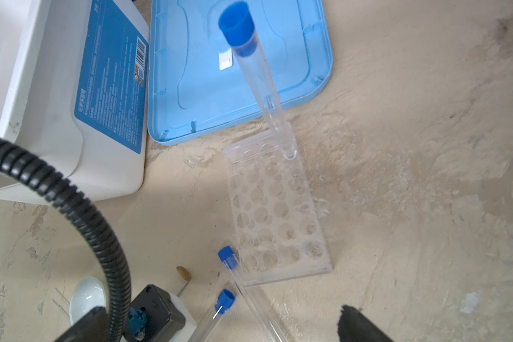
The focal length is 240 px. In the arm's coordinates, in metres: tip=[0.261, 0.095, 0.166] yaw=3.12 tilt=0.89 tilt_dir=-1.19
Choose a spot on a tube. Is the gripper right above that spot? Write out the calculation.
Tube: at (254, 296)
Going straight down, the gripper lands at: (292, 295)
Offset right in the image ≈ -0.038 m
Offset up in the image ≈ -0.001 m
Image right, in the arm's axes = (cos(yaw), sin(yaw)) = (cos(3.12), sin(3.12)) = (-1.000, 0.022)
Image up, in the arm's axes = (-sin(yaw), cos(yaw)) = (-0.022, -1.000)
Move = offset right * image right + offset up * image up = -0.038 * (-1.000, 0.022) + (-0.001) * (-0.022, -1.000) = (0.038, 0.000) m
Target = tip + move = (0.261, 0.095) + (0.038, 0.000) = (0.299, 0.095) m
Distance to move = sqrt(0.038^2 + 0.000^2) = 0.038 m
Lined up (within 0.02 m)? 0.038 >= 0.02, so no
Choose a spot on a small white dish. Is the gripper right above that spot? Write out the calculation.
Small white dish: at (87, 297)
Going straight down, the gripper lands at: (292, 295)
Offset right in the image ≈ -0.265 m
Offset up in the image ≈ -0.008 m
Image right, in the arm's axes = (cos(yaw), sin(yaw)) = (cos(3.12), sin(3.12)) = (-1.000, 0.022)
Image up, in the arm's axes = (-sin(yaw), cos(yaw)) = (-0.022, -1.000)
Move = offset right * image right + offset up * image up = -0.265 * (-1.000, 0.022) + (-0.008) * (-0.022, -1.000) = (0.265, 0.002) m
Target = tip + move = (0.261, 0.095) + (0.265, 0.002) = (0.526, 0.097) m
Distance to move = sqrt(0.265^2 + 0.002^2) = 0.265 m
Lined up (within 0.02 m)? 0.265 >= 0.02, so no
